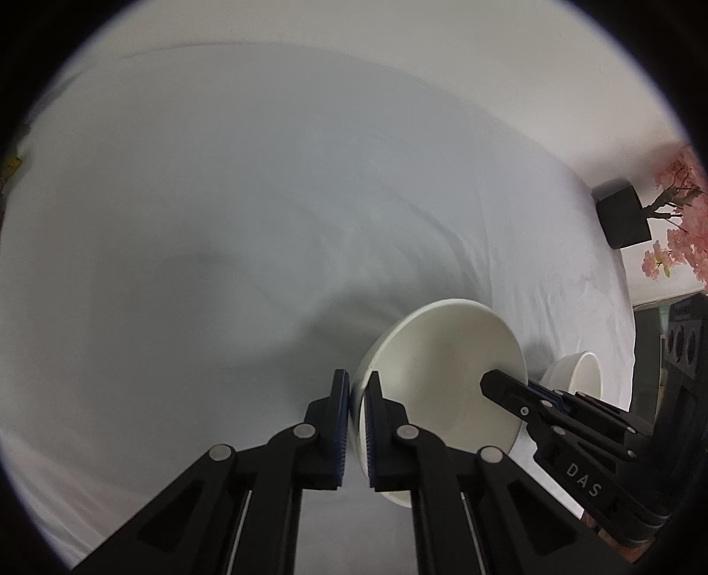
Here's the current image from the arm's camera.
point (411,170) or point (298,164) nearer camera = point (298,164)
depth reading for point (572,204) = 322 mm
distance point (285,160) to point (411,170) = 104 mm
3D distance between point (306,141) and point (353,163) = 41 mm
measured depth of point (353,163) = 189 mm
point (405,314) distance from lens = 182 mm
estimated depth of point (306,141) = 180 mm
